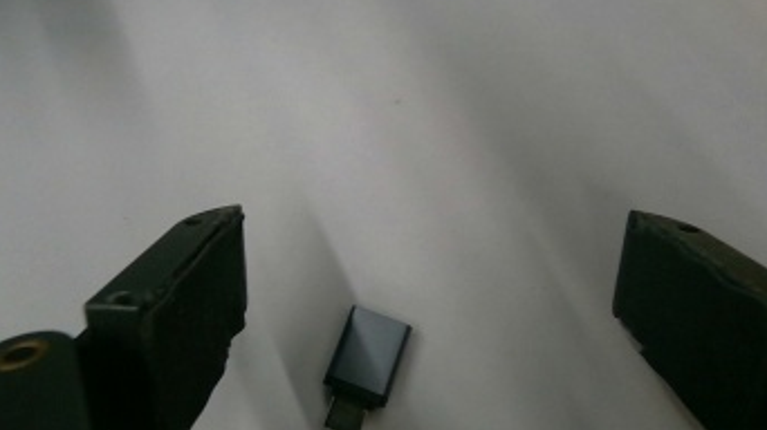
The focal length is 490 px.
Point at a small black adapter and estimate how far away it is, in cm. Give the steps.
Location: (362, 370)
Opposite edges: (331, 365), (390, 385)
Span in pixels = √((390 - 331)² + (385 - 365)²) = 62 px
Actual span ≈ 1.4 cm
Distance = focal length · actual span / span in pixels = 490 · 1.4 / 62 = 11.1 cm
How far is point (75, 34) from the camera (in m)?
0.159
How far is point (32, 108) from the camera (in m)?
0.148
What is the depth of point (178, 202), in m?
0.133
